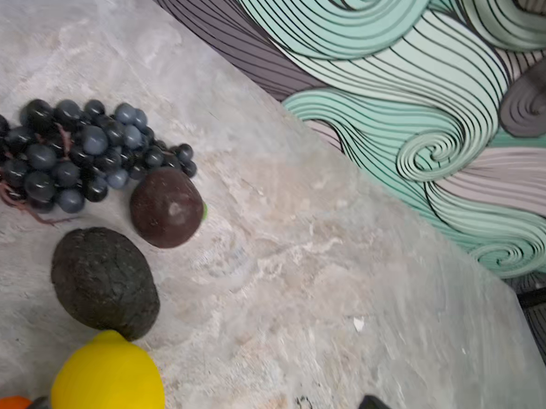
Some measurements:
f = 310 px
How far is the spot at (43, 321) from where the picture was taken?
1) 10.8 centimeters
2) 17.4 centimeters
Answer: 2
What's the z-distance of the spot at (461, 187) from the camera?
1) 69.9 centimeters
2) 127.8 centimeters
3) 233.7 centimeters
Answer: 1
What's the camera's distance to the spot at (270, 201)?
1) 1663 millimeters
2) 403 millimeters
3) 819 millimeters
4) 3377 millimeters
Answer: 2
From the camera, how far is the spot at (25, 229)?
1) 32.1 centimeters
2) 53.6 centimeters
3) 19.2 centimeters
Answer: 3
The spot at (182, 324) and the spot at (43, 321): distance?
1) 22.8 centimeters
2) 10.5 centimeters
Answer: 2
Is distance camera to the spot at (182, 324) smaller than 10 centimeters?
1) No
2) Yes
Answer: 1
